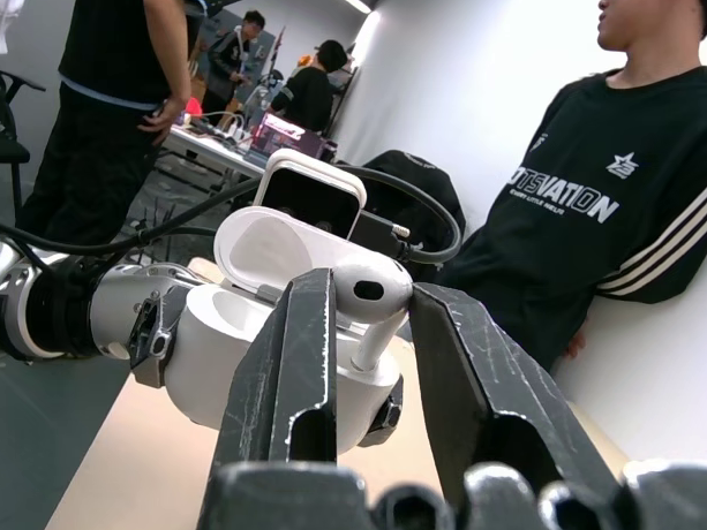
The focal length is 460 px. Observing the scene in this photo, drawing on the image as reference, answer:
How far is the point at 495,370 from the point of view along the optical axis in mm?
66

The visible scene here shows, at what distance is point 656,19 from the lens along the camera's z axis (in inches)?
31.23

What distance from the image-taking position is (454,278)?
3.093ft

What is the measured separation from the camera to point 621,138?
814 mm

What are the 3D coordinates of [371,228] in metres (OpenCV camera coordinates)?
(0.009, -0.017, 0.211)

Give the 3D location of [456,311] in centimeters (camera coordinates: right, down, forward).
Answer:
(1.8, 0.8, 7.9)

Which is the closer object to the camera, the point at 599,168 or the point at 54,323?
the point at 54,323

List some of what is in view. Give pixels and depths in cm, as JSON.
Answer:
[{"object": "earbuds", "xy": [370, 295], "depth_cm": 10.2}]

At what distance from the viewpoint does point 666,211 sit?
770 millimetres

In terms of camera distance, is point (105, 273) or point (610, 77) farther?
point (610, 77)

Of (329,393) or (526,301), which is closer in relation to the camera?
(329,393)

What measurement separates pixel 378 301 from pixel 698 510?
0.212ft

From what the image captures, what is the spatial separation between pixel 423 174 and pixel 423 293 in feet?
4.513

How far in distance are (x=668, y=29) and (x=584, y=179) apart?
0.928 feet

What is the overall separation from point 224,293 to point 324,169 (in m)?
0.065

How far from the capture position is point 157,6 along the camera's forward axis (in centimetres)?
106.6

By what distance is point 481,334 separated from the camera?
7.3 cm

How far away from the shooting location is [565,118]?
93.7 cm
